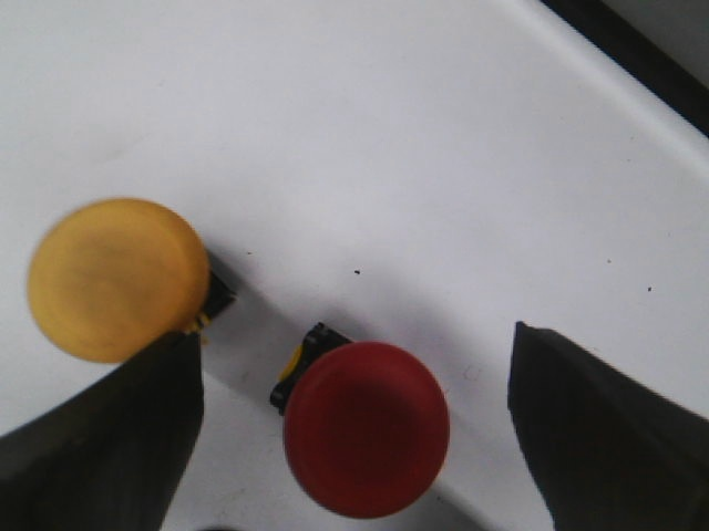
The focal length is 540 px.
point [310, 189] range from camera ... 20.5 centimeters
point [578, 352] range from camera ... 10.0 centimeters
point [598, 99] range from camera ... 22.6 centimeters
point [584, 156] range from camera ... 22.2 centimeters
